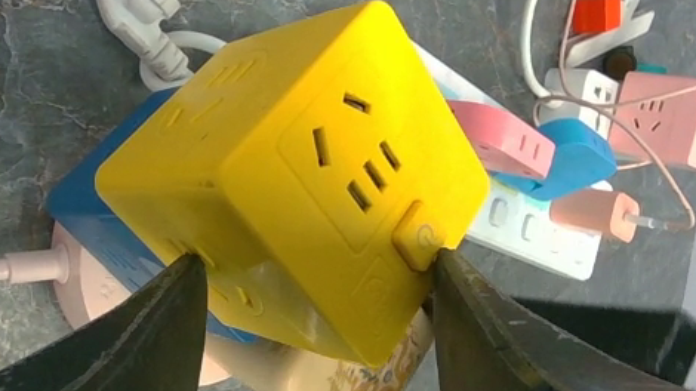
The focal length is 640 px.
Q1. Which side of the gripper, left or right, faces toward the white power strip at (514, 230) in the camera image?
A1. Right.

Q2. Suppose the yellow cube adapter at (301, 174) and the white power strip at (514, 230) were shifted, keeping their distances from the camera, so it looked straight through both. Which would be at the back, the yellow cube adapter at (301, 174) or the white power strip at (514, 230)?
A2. The white power strip.

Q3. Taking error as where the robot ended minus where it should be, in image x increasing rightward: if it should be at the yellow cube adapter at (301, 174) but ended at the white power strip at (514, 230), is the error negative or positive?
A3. Positive.

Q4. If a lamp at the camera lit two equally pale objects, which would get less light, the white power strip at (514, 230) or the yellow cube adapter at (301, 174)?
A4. The white power strip.

